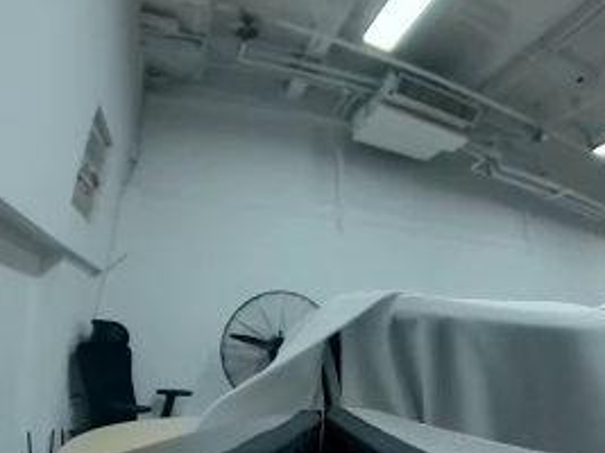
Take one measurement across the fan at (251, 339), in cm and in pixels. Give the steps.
True size ~ 69.3 cm
Edge pixels: (225, 371), (290, 292)
Size in the image = sqrt((290 - 225)**2 + (371 - 292)**2) = 102 px
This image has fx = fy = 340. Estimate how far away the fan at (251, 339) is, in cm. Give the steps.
Depth = focal length * true size / size in the image = 340 * 69.3 / 102 = 231.0 cm
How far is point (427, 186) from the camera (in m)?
3.505
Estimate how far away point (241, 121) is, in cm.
283.7
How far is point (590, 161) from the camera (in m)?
4.235
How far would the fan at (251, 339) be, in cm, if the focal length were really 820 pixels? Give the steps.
Depth = focal length * true size / size in the image = 820 * 69.3 / 102 = 557.1 cm
